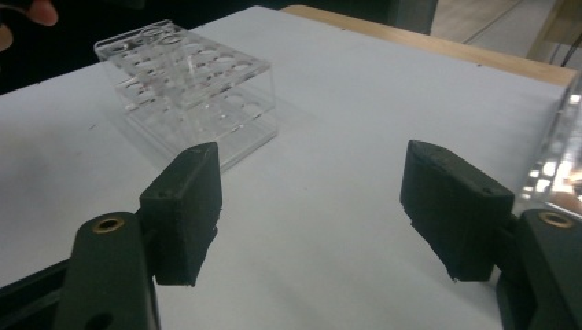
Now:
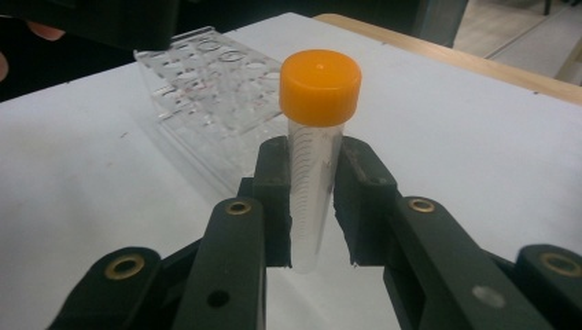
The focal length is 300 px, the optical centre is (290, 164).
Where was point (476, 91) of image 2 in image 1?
[426, 67]
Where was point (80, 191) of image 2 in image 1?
[51, 179]
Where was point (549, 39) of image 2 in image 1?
[523, 21]
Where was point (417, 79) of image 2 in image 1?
[372, 59]
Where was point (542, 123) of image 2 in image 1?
[482, 91]
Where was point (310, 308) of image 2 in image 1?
[258, 260]
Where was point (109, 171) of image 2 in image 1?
[78, 159]
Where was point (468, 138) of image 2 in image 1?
[413, 108]
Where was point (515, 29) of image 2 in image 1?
[491, 13]
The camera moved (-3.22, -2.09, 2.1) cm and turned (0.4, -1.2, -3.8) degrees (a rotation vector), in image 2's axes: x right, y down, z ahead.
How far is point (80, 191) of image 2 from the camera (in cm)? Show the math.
Same point in image 1: (51, 179)
Lens distortion: small
Without the rotation = (51, 179) rotated by (-0.4, 1.2, 3.8) degrees = (61, 165)
Shift in y = 165 - 191 = -26 px
Pixels from centre = 165 - 164 = 1 px
Depth = (focal length · move down - pixels from centre · move ahead) / shift = (300 · (-2.09) - 1 · 2.1) / (-26) = (-627 - 2.1) / (-26) = -629.1 / (-26) = 24.2 cm
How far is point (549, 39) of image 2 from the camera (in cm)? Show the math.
Same point in image 1: (523, 21)
Lens distortion: small
Without the rotation = (523, 21) rotated by (-0.4, 1.2, 3.8) degrees = (542, 37)
Shift in x = 542 - 549 = -7 px, too small to triangulate
Depth by eye ≈ 216.3 cm
